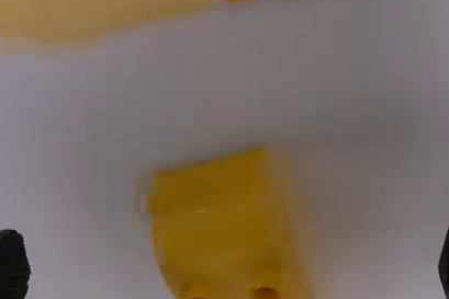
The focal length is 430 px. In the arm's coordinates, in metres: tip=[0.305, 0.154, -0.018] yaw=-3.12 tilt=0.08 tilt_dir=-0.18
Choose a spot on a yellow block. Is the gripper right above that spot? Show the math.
Yellow block: pixel (224, 234)
Spot straight below the gripper: (232, 252)
Gap right in the picture ≈ -0.002 m
Gap up in the picture ≈ 0.003 m
Picture right, in the arm's axes = (cos(yaw), sin(yaw)) = (cos(-3.12), sin(-3.12)) = (-1.000, -0.022)
Picture up, in the arm's axes = (-sin(yaw), cos(yaw)) = (0.022, -1.000)
Move = gap right · picture right + gap up · picture up = -0.002 · (-1.000, -0.022) + 0.003 · (0.022, -1.000) = (0.002, -0.003) m
New position = tip + move = (0.305, 0.154) + (0.002, -0.003) = (0.307, 0.151) m
Length of the move = √(0.002² + (-0.003)²) = 0.004 m
Lined up (within 0.02 m)? 0.004 < 0.02, so yes
